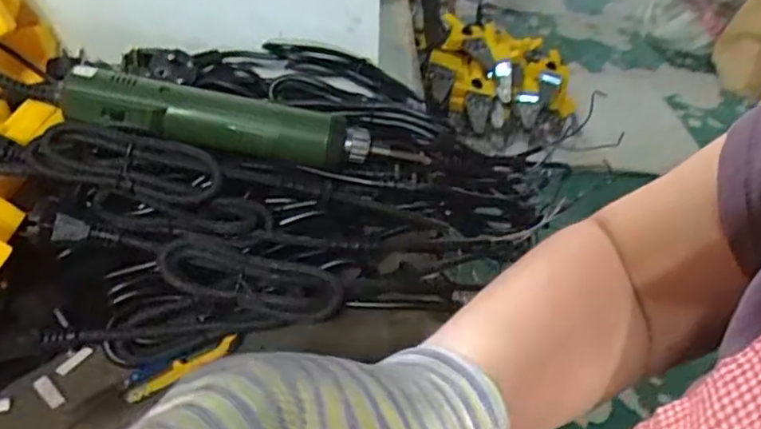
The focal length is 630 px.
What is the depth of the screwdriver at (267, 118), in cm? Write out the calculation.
Opposite edges: (59, 89), (431, 162)
True size across the view ≈ 27.4 cm
Apparent size = sqrt((431 - 59)^2 + (162 - 89)^2) = 379 px
Distance from the camera = focal length * true size / apparent size = 630 * 27.4 / 379 = 45.5 cm
